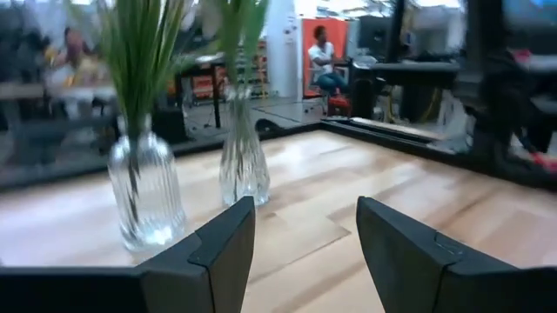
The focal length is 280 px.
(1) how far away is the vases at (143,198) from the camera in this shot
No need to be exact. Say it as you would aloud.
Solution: Twenty-eight centimetres.
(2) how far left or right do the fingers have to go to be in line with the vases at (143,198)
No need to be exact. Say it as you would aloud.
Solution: Left fifteen centimetres.
